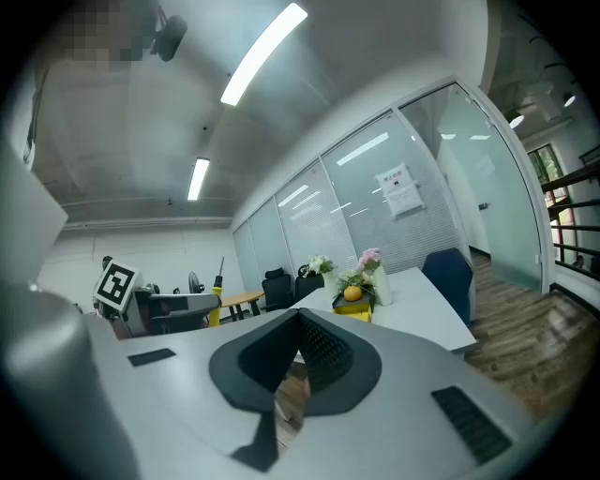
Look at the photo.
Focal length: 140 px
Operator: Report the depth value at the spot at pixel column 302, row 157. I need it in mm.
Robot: Close to 2055 mm.
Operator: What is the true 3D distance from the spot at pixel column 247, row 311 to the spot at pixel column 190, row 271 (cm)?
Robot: My estimate is 187.6 cm.
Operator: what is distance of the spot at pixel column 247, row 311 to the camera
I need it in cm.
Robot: Close to 361.5 cm.
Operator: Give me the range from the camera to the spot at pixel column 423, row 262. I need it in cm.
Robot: Its depth is about 112.2 cm.
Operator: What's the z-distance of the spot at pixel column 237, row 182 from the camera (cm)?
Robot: It's 344.4 cm away.
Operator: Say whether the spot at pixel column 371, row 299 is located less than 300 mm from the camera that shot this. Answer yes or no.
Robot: No.
